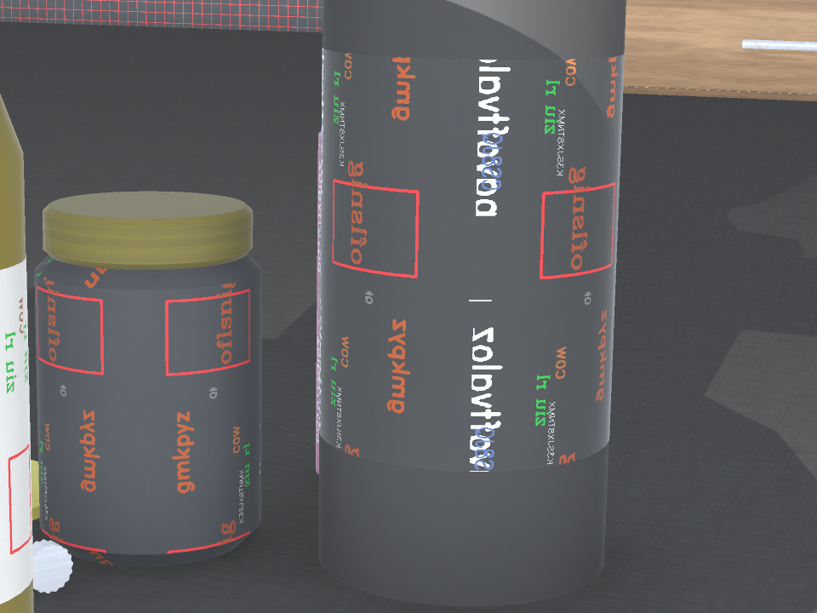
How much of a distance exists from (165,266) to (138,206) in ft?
0.100

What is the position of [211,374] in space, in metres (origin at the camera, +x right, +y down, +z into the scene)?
(-0.058, 0.020, 0.551)

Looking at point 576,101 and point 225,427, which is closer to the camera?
point 576,101

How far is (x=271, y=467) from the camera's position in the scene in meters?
0.669

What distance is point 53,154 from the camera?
1.595 m

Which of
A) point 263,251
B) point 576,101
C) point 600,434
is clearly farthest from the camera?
point 263,251

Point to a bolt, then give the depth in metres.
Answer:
[50, 566], 0.537 metres

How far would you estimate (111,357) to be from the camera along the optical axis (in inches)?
21.38

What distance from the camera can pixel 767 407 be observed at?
0.768 metres

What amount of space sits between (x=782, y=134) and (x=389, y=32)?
142.2cm

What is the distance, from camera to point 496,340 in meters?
0.518

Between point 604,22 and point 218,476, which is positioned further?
point 218,476

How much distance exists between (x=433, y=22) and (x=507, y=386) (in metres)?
0.103

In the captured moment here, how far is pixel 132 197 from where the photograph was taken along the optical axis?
1.915 feet

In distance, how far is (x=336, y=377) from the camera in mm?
542

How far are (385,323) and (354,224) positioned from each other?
3.0cm

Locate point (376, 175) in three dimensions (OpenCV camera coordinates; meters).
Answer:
(-0.009, -0.036, 0.518)

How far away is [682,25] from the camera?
229.4 centimetres
